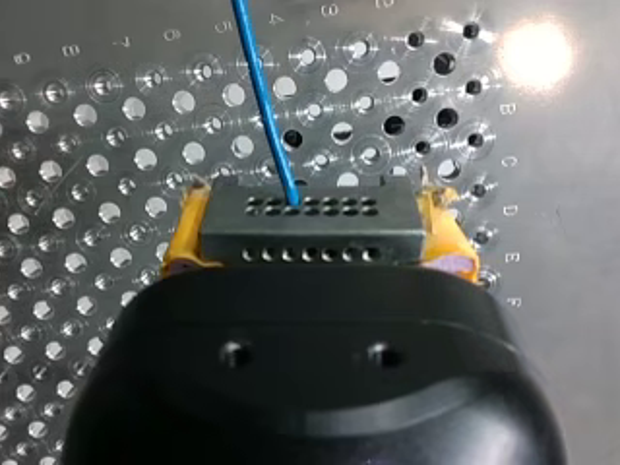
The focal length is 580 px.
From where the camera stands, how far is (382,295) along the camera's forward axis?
0.288 ft

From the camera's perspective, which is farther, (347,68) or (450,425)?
(347,68)

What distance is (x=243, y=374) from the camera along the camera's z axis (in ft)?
0.24

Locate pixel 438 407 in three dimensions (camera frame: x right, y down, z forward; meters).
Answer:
(0.016, 0.021, 0.070)

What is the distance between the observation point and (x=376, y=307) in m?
0.09

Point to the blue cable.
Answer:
(264,95)

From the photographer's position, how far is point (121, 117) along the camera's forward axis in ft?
0.76

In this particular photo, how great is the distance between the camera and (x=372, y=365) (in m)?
0.07

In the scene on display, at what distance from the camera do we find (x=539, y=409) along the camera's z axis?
78 millimetres

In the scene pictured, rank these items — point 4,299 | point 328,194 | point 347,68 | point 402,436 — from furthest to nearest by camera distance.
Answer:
1. point 4,299
2. point 347,68
3. point 328,194
4. point 402,436

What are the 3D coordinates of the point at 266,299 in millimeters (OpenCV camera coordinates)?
(-7, 10, 87)

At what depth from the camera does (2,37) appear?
0.730 feet

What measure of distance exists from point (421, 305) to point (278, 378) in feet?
0.08

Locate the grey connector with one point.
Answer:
(369, 233)

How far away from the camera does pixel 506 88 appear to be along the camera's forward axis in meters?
0.22

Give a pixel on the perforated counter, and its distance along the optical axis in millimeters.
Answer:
[30, 241], 246 millimeters

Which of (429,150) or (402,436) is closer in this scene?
(402,436)

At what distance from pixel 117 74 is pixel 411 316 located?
18.4 cm
